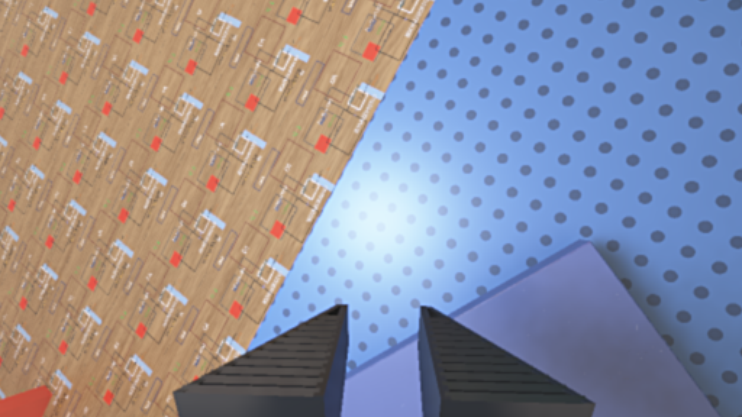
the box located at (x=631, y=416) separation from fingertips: 15.2 cm.
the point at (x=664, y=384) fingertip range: 15.6 cm.
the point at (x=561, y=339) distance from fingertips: 12.1 cm.
